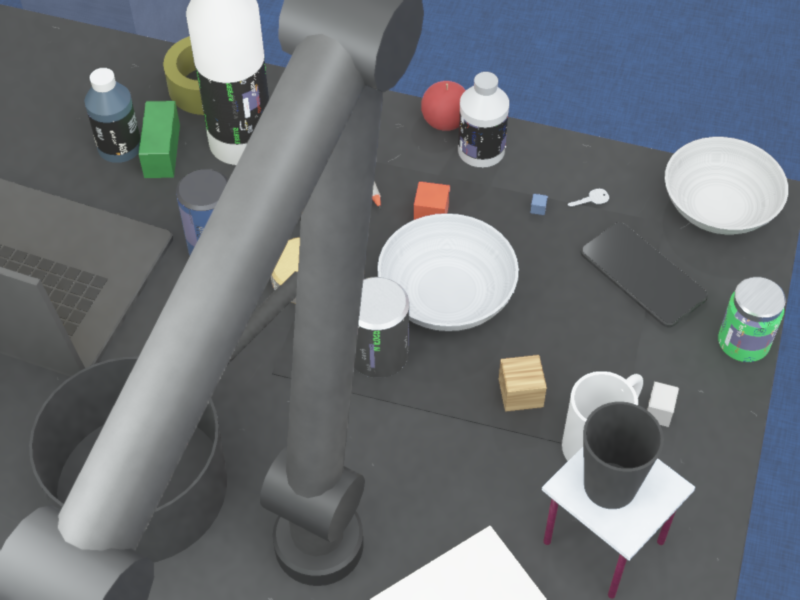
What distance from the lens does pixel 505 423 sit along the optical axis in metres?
1.558

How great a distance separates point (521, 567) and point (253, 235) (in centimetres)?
63.4

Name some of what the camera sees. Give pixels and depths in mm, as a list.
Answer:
- bottle (483, 122): 1721 mm
- can (382, 328): 1507 mm

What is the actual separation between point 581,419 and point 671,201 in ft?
1.437

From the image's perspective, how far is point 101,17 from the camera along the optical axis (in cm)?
277.5

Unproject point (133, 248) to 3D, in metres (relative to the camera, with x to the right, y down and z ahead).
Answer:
(-0.339, -0.065, 1.698)

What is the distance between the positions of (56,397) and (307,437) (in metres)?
0.346

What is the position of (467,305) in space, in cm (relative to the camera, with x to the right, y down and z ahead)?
(8.3, 0.7, 165.1)

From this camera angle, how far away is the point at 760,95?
9.794 feet

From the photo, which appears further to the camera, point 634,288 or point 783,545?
point 783,545

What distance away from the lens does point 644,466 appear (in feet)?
4.152

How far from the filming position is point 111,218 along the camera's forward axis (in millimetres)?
1727

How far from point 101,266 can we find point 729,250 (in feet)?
2.619

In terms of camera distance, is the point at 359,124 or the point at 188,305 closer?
the point at 188,305

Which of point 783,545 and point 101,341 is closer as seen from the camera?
point 101,341

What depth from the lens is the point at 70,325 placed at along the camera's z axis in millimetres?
1627

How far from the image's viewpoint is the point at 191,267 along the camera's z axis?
3.047 feet

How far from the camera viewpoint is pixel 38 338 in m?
1.529
